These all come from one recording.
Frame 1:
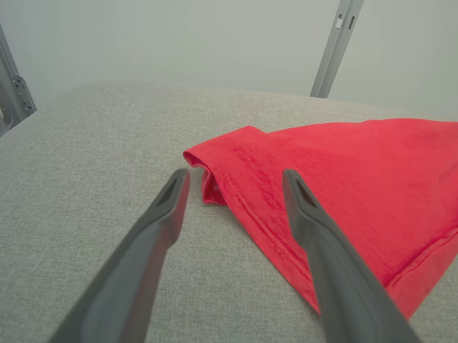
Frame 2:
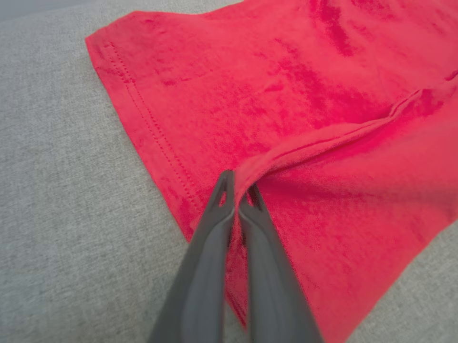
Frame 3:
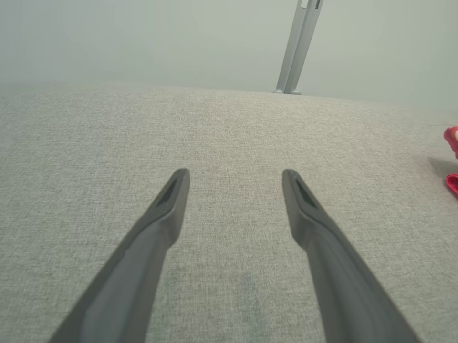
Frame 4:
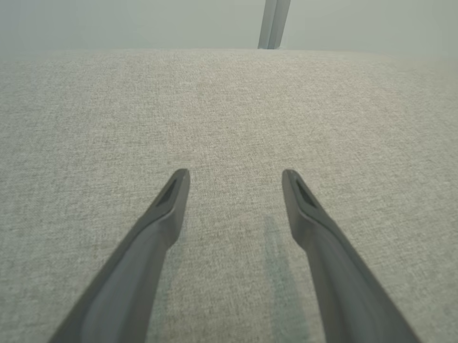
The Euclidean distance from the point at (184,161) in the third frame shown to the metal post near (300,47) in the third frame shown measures 50.7 centimeters.
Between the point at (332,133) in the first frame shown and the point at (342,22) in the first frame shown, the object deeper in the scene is the point at (342,22) in the first frame shown.
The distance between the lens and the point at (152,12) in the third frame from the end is 16.2 centimeters.
